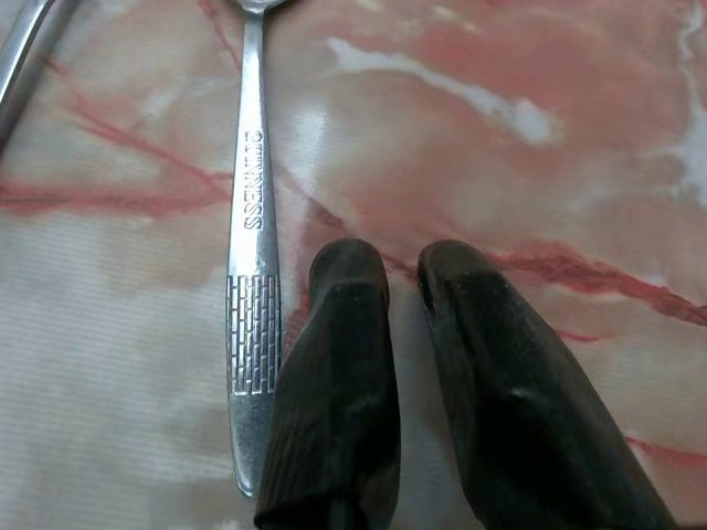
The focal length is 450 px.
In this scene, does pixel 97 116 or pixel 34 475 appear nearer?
pixel 34 475

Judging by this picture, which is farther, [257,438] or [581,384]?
[257,438]

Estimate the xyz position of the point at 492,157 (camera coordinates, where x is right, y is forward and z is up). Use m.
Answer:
(0.040, 0.125, 0.029)

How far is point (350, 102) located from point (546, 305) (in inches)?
2.99

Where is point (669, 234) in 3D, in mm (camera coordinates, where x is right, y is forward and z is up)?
(91, 124, 7)

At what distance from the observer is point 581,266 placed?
118mm

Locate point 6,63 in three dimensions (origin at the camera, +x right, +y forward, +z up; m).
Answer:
(-0.087, 0.112, 0.050)

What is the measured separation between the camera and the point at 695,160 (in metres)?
0.14

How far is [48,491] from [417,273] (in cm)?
8.9

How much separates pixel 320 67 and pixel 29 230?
8.5cm

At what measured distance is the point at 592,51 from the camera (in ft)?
0.48

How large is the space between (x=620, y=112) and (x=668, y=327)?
0.229 ft

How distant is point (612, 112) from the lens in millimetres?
139

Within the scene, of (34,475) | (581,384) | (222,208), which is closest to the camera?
(581,384)

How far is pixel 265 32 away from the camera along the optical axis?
0.425 ft

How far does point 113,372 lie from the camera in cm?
9.1

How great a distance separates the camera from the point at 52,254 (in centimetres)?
10.0

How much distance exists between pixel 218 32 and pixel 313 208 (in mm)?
62

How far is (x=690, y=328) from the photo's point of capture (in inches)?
4.52

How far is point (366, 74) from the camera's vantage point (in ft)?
0.42

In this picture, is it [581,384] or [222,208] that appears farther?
[222,208]

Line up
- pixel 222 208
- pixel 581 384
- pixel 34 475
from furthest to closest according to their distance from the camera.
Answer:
pixel 222 208 → pixel 34 475 → pixel 581 384

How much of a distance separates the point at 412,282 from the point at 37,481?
89 mm
